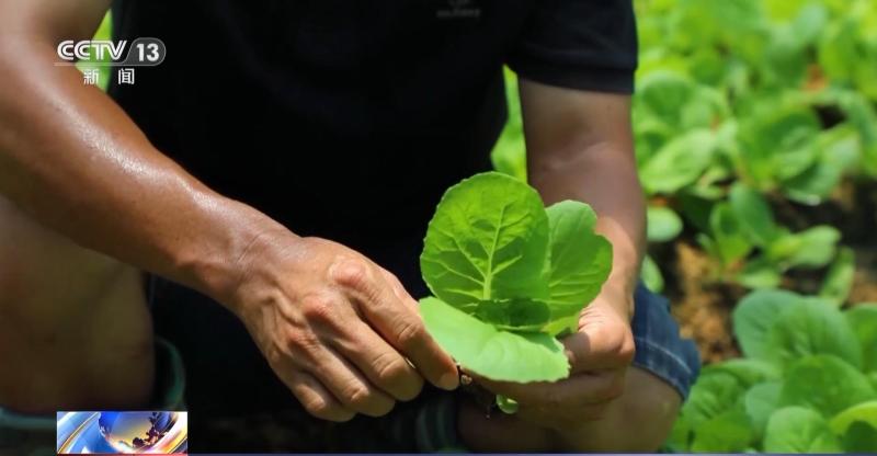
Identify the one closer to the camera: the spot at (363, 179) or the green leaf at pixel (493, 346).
The green leaf at pixel (493, 346) sits closer.

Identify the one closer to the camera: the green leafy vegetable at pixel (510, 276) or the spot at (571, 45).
The green leafy vegetable at pixel (510, 276) sits closer.

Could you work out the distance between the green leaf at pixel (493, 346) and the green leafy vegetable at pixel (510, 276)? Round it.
Approximately 9 cm.

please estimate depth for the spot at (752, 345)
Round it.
222 cm, roughly.

